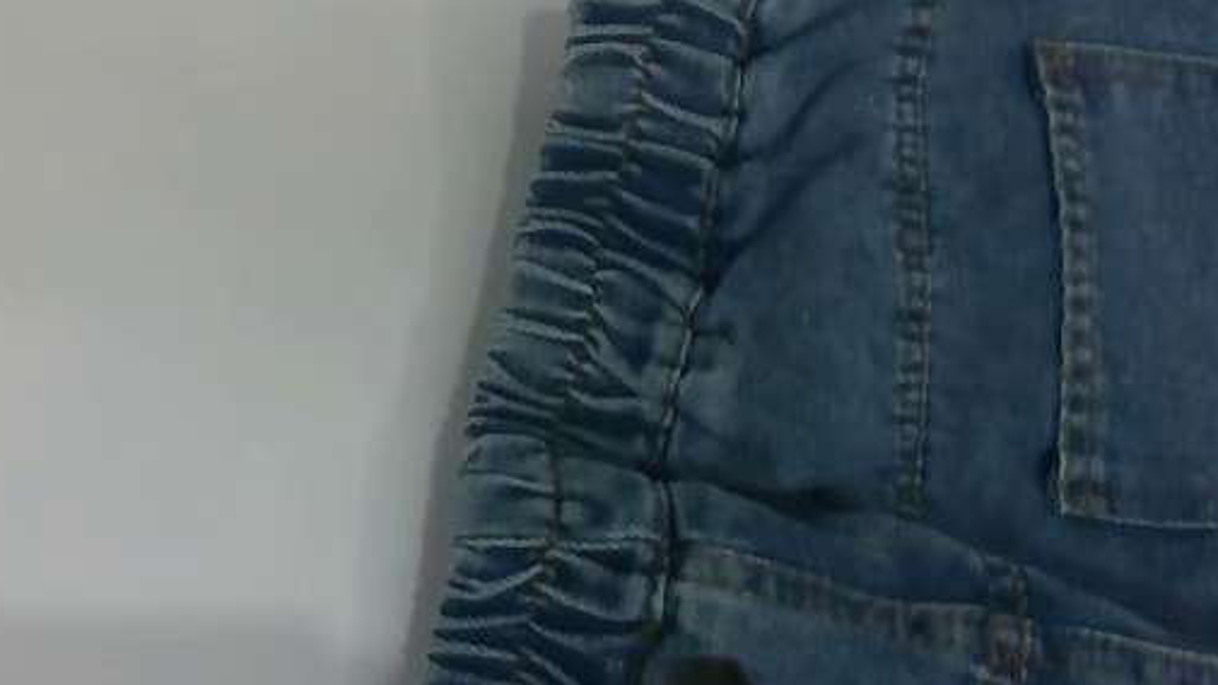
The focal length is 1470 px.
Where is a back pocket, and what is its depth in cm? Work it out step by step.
Position in the image: (1163, 138)
Endpoints: (1156, 54), (1156, 524)
Apparent size = 524 - 54 = 470 px
Physical size ≈ 11.7 cm
Depth = focal length · physical size / apparent size = 1470 · 11.7 / 470 = 36.6 cm
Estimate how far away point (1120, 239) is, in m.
0.354
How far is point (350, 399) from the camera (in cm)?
30.1
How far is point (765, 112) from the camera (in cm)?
31.8
